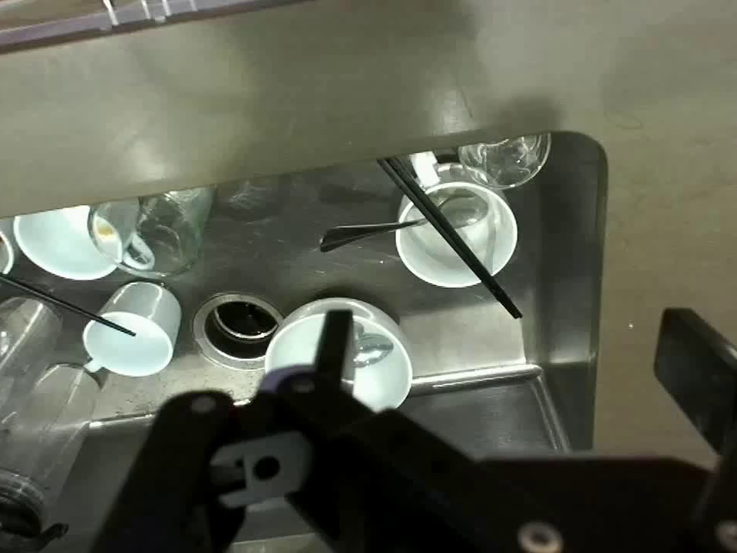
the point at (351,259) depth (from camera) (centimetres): 59
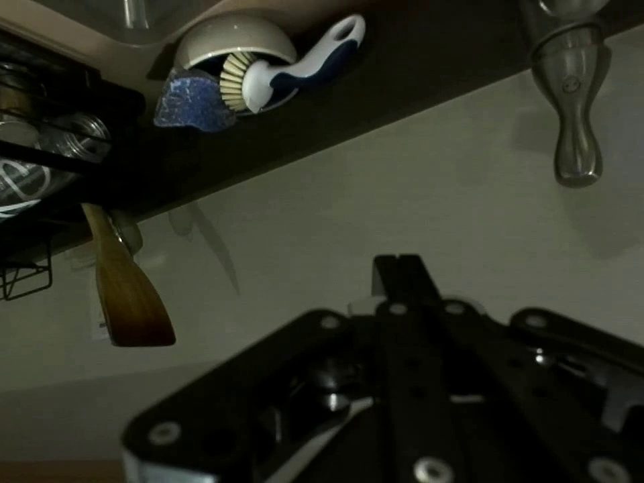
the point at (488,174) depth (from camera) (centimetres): 46
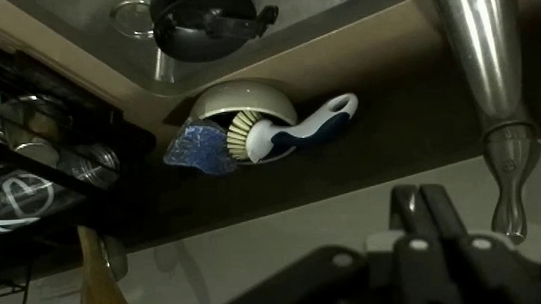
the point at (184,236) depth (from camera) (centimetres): 77
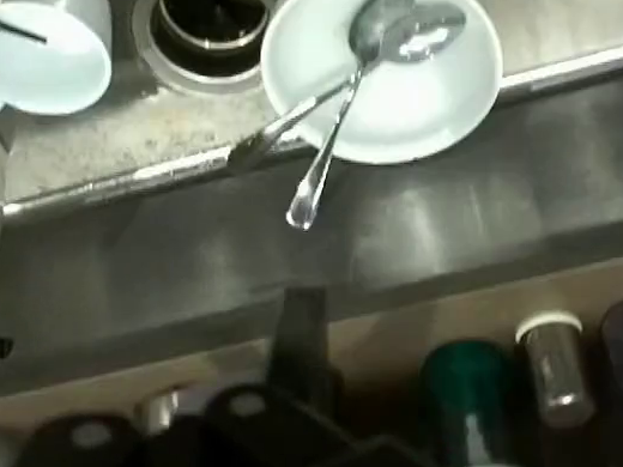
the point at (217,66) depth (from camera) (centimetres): 64
